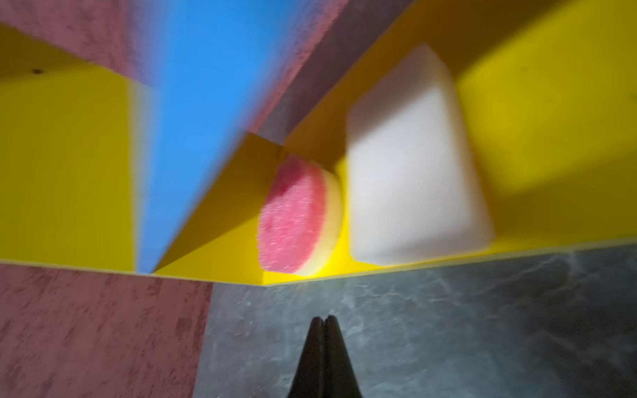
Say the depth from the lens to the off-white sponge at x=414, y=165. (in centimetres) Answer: 12.1
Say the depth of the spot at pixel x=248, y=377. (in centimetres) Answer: 29.6
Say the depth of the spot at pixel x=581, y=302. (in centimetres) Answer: 9.1
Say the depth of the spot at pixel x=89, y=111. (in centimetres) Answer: 24.7
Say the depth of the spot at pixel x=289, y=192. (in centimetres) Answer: 21.0
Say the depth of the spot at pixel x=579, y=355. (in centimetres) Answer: 8.8
